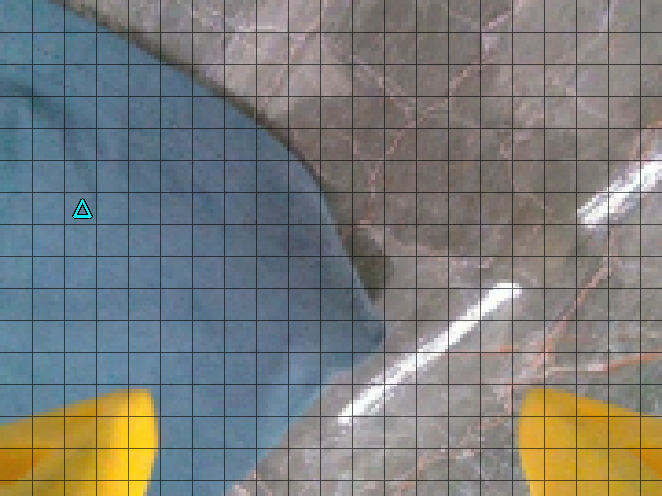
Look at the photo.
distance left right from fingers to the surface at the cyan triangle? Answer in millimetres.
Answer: left 68
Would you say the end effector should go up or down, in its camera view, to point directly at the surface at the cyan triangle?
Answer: up
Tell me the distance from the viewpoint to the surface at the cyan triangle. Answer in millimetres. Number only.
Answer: 129
